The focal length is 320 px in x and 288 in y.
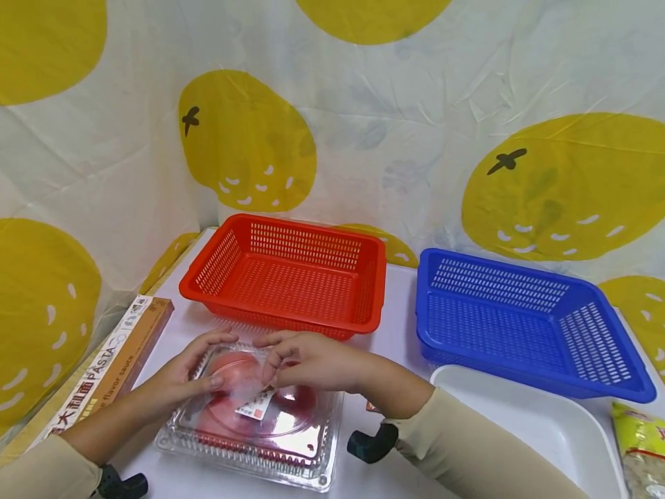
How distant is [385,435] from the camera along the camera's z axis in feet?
1.216

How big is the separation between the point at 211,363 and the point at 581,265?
0.731 m

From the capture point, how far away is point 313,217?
0.738 metres

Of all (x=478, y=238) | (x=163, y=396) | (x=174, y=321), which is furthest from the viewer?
(x=478, y=238)

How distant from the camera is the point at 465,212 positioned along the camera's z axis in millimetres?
654

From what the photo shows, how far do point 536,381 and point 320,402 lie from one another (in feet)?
1.156

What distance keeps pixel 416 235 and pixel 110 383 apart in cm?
62.8

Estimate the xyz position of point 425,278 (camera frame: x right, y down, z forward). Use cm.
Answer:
(17.5, 6.0, 62.4)

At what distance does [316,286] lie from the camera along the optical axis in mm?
714

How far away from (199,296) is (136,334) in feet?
0.447

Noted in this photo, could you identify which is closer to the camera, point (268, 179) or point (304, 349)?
point (304, 349)

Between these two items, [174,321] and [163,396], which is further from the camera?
[174,321]

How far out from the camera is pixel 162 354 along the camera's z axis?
555mm

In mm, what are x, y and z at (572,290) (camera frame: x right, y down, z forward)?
(479, 90, 679)

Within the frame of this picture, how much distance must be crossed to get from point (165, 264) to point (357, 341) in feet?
1.463

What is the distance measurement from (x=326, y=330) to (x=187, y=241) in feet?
1.414

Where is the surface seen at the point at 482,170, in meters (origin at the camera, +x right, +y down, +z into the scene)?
(0.264, -0.155, 0.588)

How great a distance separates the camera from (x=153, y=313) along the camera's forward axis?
580mm

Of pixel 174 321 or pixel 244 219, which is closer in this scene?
pixel 174 321

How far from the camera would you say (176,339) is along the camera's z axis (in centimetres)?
58.3

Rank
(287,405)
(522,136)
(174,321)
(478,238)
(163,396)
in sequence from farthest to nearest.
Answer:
1. (478,238)
2. (174,321)
3. (522,136)
4. (287,405)
5. (163,396)

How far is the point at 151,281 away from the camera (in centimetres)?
66.0

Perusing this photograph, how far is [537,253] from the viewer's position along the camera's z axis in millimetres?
691
